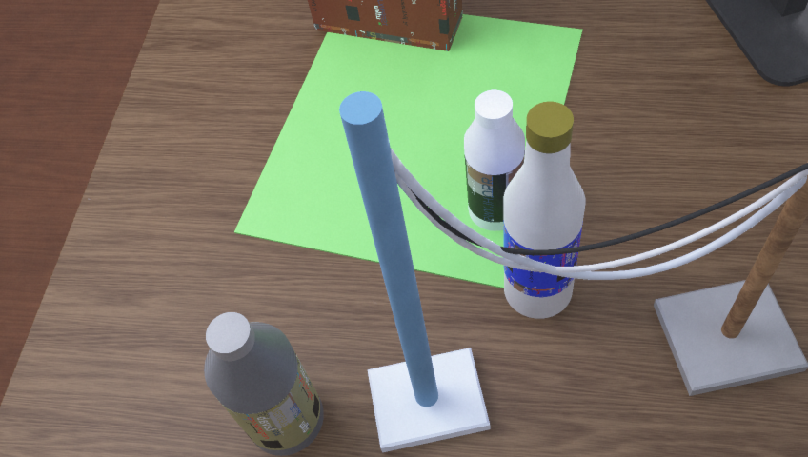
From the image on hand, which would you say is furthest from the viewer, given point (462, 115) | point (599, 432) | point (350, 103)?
point (462, 115)

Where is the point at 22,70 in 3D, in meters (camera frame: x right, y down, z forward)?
(-0.921, -0.380, 1.950)

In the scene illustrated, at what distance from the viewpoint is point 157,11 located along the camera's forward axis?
968 mm

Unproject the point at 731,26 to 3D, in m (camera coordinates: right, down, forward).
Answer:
(0.342, -0.212, 0.845)

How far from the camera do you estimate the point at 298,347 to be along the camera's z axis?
2.331ft

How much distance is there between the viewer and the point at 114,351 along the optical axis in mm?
728

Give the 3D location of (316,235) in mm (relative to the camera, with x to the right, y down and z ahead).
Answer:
(-83, 7, 769)

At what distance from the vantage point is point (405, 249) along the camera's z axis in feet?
1.49

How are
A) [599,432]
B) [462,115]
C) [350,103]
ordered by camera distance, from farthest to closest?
[462,115]
[599,432]
[350,103]

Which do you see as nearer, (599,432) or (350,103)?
(350,103)

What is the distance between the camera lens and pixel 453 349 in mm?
694

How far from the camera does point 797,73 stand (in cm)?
80.2

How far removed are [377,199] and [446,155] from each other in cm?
40.8

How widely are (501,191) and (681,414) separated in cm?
23.2

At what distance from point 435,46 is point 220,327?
0.46m

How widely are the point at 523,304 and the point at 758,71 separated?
0.36 meters

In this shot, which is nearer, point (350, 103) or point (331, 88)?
point (350, 103)

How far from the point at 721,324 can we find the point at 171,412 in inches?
18.39

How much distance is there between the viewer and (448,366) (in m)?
0.67

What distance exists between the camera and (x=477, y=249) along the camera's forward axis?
47.8 cm

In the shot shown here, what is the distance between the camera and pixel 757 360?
64.5 centimetres

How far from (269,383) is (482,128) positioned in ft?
0.85

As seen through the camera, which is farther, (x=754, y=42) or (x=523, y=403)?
(x=754, y=42)
